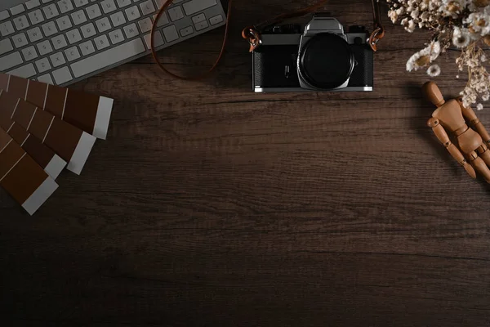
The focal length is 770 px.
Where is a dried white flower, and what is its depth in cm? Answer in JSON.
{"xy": [424, 56], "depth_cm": 80.5}
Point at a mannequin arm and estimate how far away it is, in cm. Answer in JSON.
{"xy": [450, 145], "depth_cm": 94.1}
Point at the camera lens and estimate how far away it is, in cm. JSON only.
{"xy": [326, 61], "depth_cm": 90.3}
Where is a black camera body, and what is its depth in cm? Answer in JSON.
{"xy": [314, 58], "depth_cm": 90.4}
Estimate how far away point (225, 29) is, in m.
0.942
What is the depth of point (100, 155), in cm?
95.7
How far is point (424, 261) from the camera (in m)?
0.972
